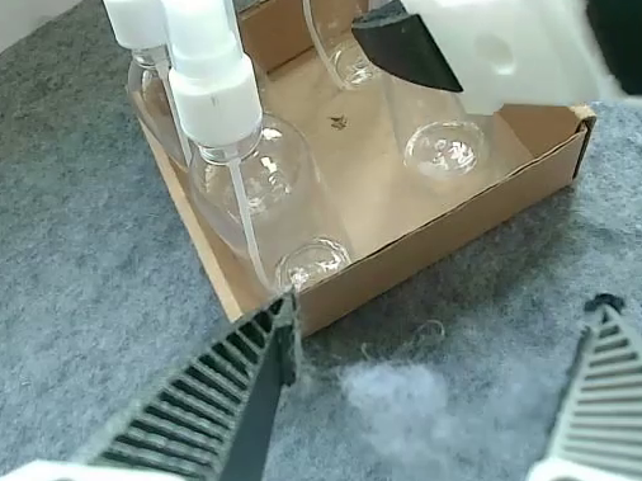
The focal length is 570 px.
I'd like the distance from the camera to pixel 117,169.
roughly 0.314 m
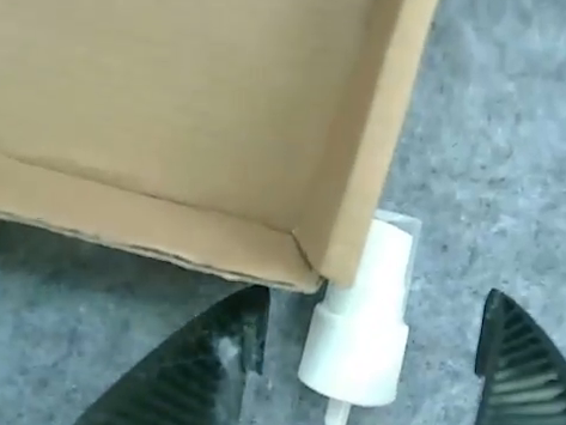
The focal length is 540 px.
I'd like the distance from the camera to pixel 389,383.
roughly 0.116 m
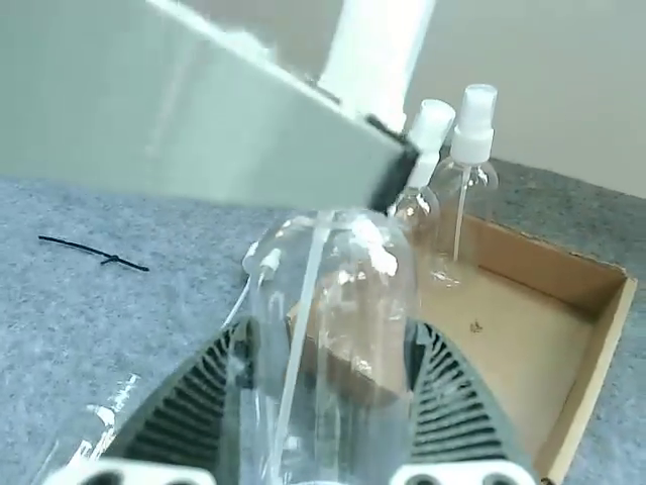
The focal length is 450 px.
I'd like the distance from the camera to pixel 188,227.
roughly 0.381 m
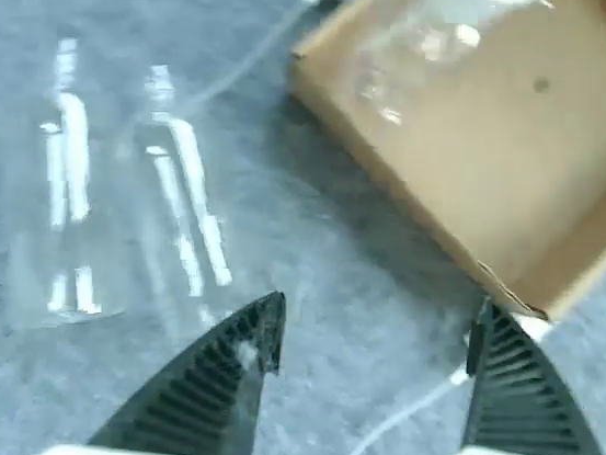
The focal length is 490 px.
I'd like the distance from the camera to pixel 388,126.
roughly 0.229 m
